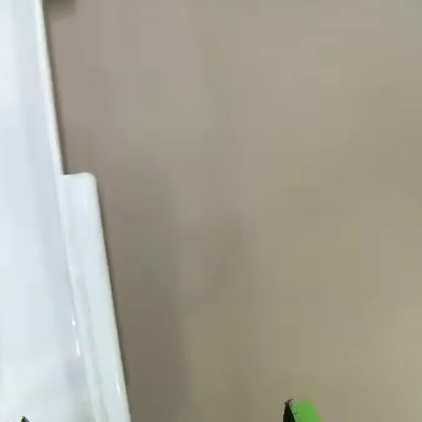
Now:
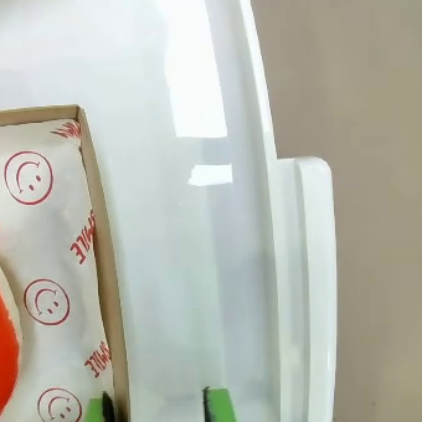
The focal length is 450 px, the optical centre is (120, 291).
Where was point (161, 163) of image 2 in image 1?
[3, 182]
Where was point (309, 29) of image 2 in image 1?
[106, 84]
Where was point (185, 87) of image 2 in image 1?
[16, 133]
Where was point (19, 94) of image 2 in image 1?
out of view
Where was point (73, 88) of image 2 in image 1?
out of view
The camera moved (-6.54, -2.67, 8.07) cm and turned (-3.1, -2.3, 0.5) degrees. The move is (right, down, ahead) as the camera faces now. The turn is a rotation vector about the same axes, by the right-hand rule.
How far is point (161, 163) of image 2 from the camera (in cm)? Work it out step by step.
Match in image 1: (3, 182)
Lens distortion: too large to triangulate
Estimated depth ≈ 14.1 cm
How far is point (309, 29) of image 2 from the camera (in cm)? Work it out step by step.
Match in image 1: (106, 84)
Lens distortion: too large to triangulate
Estimated depth ≈ 12.9 cm
